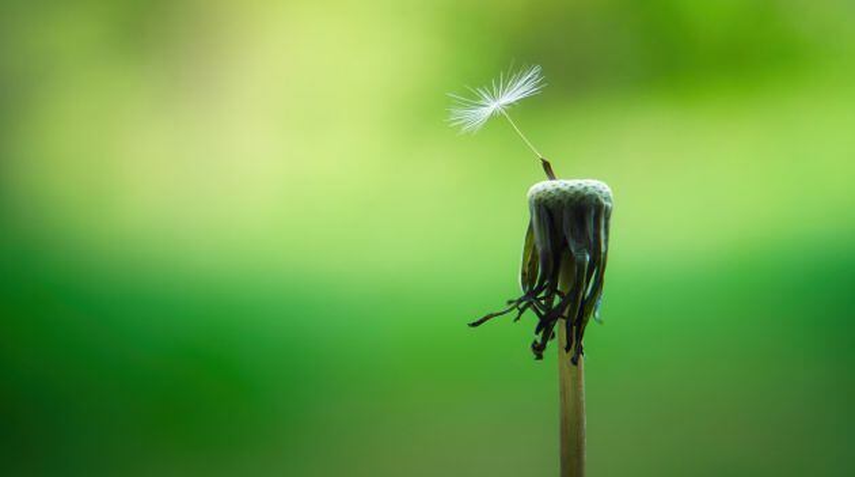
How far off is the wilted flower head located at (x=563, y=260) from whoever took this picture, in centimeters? Maybe 10cm.
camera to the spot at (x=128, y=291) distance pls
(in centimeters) Roughly 13cm from the viewpoint.
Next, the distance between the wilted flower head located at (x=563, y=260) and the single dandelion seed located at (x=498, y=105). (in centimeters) It comes to 3cm.
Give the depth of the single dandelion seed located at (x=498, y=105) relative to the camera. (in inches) I'd estimate 5in.
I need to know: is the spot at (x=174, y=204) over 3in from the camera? Yep.
